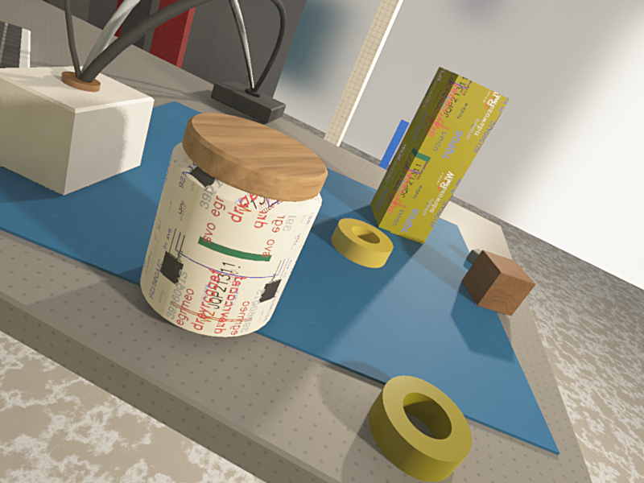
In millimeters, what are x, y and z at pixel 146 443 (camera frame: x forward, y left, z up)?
(1123, 464, -532)

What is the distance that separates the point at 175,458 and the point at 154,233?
1086 mm

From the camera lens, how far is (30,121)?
300 millimetres

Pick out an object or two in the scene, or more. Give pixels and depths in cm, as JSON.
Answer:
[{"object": "cube", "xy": [497, 282], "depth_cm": 43.1}, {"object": "box", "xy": [435, 154], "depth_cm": 47.6}, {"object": "jar", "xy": [229, 224], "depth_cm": 21.6}]

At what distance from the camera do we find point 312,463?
0.710 ft

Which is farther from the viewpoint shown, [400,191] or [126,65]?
[126,65]

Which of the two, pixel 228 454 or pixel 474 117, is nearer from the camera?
pixel 228 454

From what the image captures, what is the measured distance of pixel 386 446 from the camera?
0.24 m

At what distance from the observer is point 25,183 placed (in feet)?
1.03

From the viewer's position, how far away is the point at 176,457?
1122 millimetres

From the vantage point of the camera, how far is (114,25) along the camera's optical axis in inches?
13.00

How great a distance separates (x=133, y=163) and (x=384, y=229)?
28.6cm

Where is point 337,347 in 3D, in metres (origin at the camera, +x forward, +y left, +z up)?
(0.298, -0.011, -0.074)

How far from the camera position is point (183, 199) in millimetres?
219

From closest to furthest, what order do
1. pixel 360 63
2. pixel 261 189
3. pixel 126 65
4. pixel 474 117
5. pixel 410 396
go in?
pixel 261 189
pixel 410 396
pixel 474 117
pixel 126 65
pixel 360 63

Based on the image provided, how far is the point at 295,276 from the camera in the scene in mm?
353

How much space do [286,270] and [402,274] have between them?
0.21m
